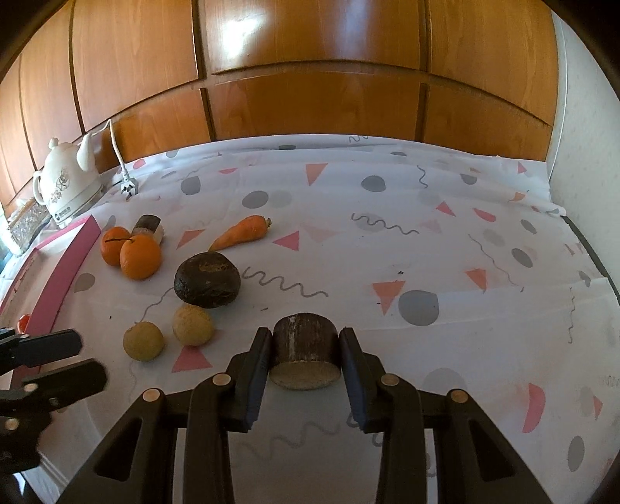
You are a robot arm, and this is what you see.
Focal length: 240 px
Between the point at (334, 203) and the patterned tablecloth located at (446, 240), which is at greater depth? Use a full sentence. Looking at the point at (334, 203) and the patterned tablecloth located at (446, 240), the one further back is the point at (334, 203).
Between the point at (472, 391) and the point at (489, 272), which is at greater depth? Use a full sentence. Looking at the point at (472, 391) and the point at (489, 272), the one further back is the point at (489, 272).
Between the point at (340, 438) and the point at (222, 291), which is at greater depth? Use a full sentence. Looking at the point at (340, 438) and the point at (222, 291), the one further back is the point at (222, 291).
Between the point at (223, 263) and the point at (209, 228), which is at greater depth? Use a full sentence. Looking at the point at (223, 263) and the point at (209, 228), the one further back is the point at (209, 228).
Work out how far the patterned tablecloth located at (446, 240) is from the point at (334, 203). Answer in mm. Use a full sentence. From the patterned tablecloth located at (446, 240) to the point at (334, 203) it is 121 millimetres.
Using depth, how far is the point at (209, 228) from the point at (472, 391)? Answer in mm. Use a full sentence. The actual distance between the point at (209, 228) and the point at (472, 391) is close to 258 millimetres.
